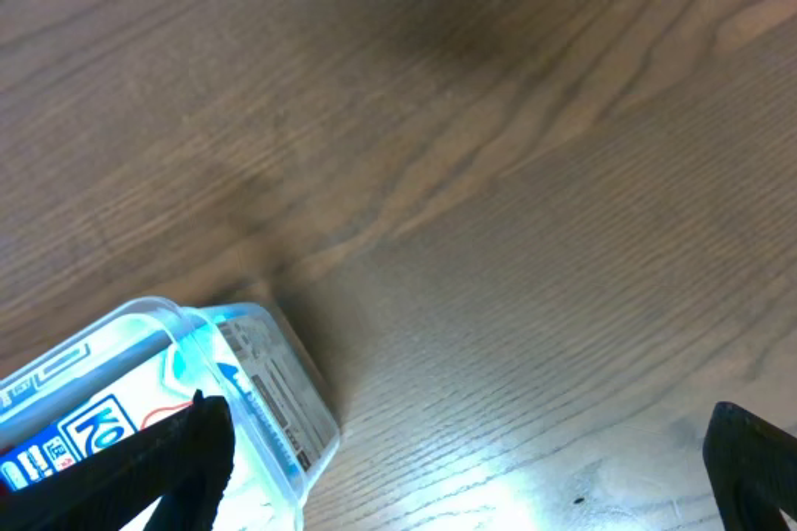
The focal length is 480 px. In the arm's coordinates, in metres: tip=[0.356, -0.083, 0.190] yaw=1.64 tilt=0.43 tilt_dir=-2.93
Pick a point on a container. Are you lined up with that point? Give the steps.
Container: pixel (158, 351)
Going straight down, the gripper lands at: (491, 320)
Offset right in the image ≈ -0.198 m
Offset up in the image ≈ -0.018 m
Image right, in the arm's axes = (cos(yaw), sin(yaw)) = (cos(1.64), sin(1.64)) = (-0.069, 0.998)
Image up, in the arm's axes = (-sin(yaw), cos(yaw)) = (-0.998, -0.069)
Move = offset right × image right + offset up × image up = -0.198 × (-0.069, 0.998) + (-0.018) × (-0.998, -0.069) = (0.032, -0.196) m
New position = tip + move = (0.356, -0.083) + (0.032, -0.196) = (0.388, -0.279) m
Length of the move = √(0.032² + (-0.196)²) = 0.199 m
Lined up (within 0.02 m)? 0.199 ≥ 0.02, so no
